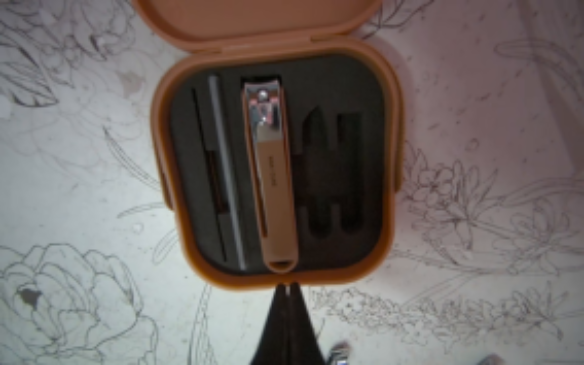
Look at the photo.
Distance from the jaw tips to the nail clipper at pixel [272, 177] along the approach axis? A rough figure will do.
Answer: 2 cm
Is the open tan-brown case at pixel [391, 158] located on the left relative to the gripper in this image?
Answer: no
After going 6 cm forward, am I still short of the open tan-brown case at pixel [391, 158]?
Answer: no
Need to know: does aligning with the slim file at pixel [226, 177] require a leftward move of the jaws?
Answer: yes
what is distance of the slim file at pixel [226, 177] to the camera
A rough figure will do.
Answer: 10 cm
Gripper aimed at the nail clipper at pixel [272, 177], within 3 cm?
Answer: no
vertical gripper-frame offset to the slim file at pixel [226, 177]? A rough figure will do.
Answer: 4 cm up
